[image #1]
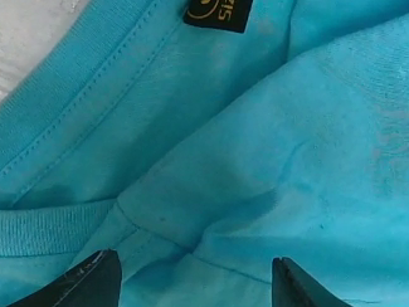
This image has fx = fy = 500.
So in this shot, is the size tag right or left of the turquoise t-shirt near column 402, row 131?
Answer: left
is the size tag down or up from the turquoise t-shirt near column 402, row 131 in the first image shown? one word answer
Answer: up
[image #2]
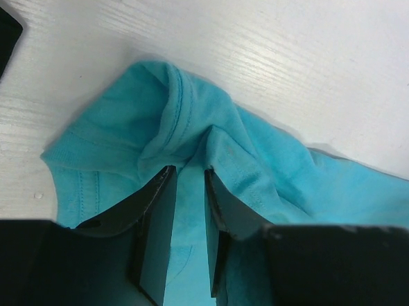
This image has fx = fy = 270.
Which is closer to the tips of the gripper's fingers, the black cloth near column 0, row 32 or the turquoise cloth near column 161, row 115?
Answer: turquoise cloth
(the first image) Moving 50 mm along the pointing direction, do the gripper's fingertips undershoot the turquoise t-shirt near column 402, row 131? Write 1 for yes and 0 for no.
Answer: 0
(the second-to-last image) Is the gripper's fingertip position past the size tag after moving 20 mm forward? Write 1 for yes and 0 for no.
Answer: 0
